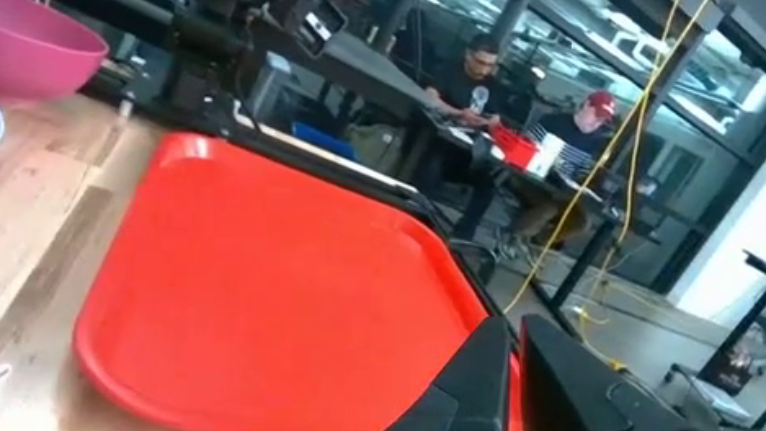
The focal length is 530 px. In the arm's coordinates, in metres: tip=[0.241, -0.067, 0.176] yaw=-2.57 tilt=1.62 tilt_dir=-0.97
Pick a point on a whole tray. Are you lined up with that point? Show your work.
Whole tray: at (268, 304)
Where the gripper would land, going straight down: below the picture
Error right in the picture ≈ -0.089 m
Error up in the picture ≈ 0.295 m
Picture right, in the arm's axes = (cos(yaw), sin(yaw)) = (cos(-2.57), sin(-2.57)) = (-0.841, -0.541)
Picture up, in the arm's axes = (-sin(yaw), cos(yaw)) = (0.541, -0.841)
Move = error right × picture right + error up × picture up = -0.089 × (-0.841, -0.541) + 0.295 × (0.541, -0.841) = (0.234, -0.200) m
New position = tip + move = (0.241, -0.067) + (0.234, -0.200) = (0.475, -0.267) m
Length of the move = √(0.234² + (-0.200)²) = 0.308 m
Lined up (within 0.02 m)? 0.308 ≥ 0.02, so no
